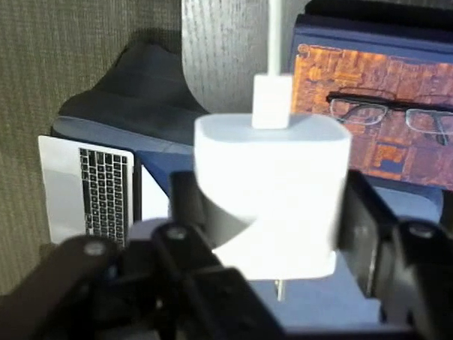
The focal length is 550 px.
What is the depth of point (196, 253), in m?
0.118
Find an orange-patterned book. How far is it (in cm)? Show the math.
Location: (434, 94)
Endpoints: (410, 181), (430, 31)
Span in pixels = √((430 − 410)² + (181 − 31)²) = 151 px
True span ≈ 15.8 cm
Distance from the camera = focal length × true span ÷ span in pixels = 550 × 15.8 ÷ 151 = 57.5 cm
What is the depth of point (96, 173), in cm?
114.8
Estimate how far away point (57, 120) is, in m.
1.137
